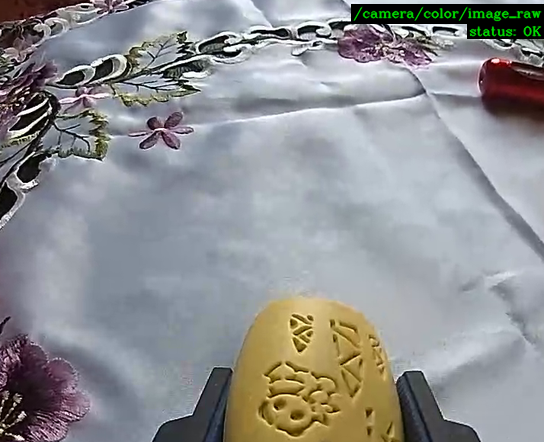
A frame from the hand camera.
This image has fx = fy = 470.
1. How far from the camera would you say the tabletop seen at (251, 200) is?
Around 6.8 inches.
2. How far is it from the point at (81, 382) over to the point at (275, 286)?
Around 2.6 inches.
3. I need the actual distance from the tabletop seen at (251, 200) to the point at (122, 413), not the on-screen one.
Around 3.5 inches.
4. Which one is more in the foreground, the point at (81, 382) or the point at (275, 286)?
The point at (81, 382).
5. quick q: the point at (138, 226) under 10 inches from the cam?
Yes.
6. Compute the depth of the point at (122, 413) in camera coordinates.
Around 4.4 inches.
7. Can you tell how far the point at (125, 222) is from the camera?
Around 6.4 inches.
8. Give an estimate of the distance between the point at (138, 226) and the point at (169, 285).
Around 1.1 inches.
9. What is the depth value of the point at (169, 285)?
Around 5.7 inches.
